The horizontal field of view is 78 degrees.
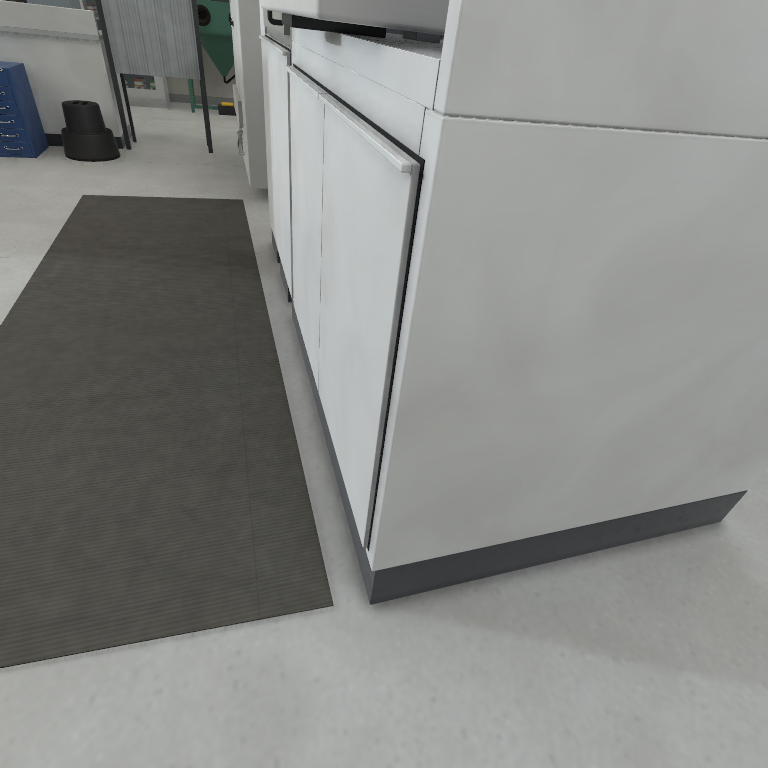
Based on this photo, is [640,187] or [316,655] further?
[316,655]

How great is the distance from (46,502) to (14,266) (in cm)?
169.9

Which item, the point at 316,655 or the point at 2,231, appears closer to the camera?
the point at 316,655

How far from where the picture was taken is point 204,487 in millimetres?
1429

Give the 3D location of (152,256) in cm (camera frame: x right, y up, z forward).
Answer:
(-130.2, 71.7, 264.2)

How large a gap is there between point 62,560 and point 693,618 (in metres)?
1.664

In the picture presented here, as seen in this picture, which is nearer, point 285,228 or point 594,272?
point 594,272

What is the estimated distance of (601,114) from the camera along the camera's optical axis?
22.76 inches

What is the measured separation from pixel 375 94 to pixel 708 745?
147.2cm

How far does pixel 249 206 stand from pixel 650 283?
3264 mm

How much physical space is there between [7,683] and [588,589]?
54.79 inches

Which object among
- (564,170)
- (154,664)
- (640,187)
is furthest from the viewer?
(154,664)

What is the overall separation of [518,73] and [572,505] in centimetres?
97.6

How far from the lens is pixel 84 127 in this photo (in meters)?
3.847

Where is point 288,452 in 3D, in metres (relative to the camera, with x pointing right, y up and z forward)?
(-0.321, -0.230, 1.577)

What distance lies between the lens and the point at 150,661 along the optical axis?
1.047 metres

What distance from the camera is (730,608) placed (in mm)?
1294

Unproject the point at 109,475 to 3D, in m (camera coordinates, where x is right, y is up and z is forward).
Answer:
(-0.835, -0.278, 1.428)

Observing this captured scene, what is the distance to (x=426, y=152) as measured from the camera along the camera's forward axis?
1.902 feet

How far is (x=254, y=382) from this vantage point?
1852mm

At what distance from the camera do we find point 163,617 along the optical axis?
1.119m

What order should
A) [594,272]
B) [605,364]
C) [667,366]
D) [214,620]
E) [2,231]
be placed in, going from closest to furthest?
[594,272], [605,364], [667,366], [214,620], [2,231]

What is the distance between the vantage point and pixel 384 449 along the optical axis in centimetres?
89.1
